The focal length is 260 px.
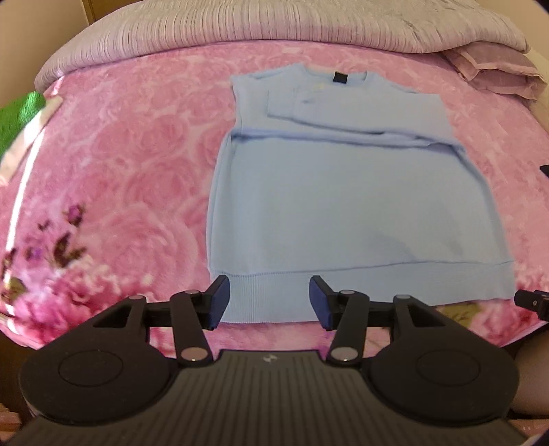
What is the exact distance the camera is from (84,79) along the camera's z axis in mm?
583

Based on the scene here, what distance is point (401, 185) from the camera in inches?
13.46

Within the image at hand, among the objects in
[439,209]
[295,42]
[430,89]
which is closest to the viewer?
[439,209]

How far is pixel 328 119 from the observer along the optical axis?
40.8cm

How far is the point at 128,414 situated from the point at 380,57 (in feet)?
2.786

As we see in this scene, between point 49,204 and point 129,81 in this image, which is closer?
point 49,204

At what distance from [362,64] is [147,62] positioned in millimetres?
624

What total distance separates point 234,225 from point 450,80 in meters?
0.820

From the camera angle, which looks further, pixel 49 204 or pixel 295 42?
pixel 295 42

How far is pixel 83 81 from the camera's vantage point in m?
0.573

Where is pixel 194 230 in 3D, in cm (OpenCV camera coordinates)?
(-9.2, 1.2, 30.7)

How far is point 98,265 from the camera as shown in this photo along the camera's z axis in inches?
10.77

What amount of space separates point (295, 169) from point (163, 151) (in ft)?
0.720

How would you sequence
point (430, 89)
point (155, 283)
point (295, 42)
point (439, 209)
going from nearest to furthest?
1. point (155, 283)
2. point (439, 209)
3. point (430, 89)
4. point (295, 42)

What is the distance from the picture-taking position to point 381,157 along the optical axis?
369mm

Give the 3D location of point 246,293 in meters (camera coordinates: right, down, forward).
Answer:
(-0.024, 0.076, 0.261)

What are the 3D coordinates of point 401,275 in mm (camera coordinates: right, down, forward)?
(154, 64, 266)

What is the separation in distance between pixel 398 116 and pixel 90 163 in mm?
582

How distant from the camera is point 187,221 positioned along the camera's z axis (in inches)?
12.36

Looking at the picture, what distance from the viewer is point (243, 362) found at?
0.059m

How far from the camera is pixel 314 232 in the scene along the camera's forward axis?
29.0 cm

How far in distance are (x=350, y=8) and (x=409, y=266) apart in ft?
2.723

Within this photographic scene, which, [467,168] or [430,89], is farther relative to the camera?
[430,89]
